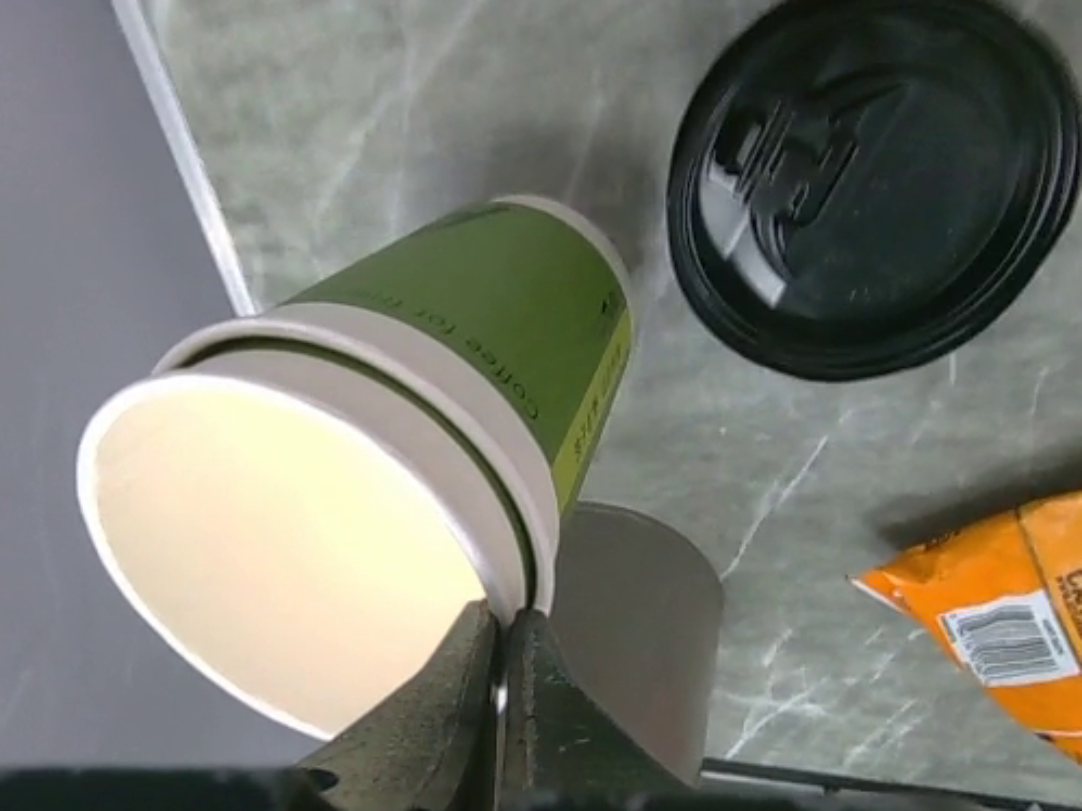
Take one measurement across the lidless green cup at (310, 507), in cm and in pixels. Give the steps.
Actual span ≈ 12.6 cm
Endpoints: (138, 608), (630, 320)
Apparent span = √((630 - 138)² + (608 - 320)²) = 570 px
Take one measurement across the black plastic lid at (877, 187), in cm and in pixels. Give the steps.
Actual span ≈ 9.6 cm
Endpoints: (668, 187), (1078, 187)
Apparent span = 1078 - 668 = 410 px
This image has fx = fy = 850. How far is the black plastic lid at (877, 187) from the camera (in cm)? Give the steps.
Distance = focal length · actual span / apparent span = 850 · 9.6 / 410 = 19.9 cm
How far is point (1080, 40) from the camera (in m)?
0.197
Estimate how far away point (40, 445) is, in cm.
26.5
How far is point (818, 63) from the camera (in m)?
0.189
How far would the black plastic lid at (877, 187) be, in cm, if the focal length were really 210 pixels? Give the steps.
Distance = focal length · actual span / apparent span = 210 · 9.6 / 410 = 4.9 cm
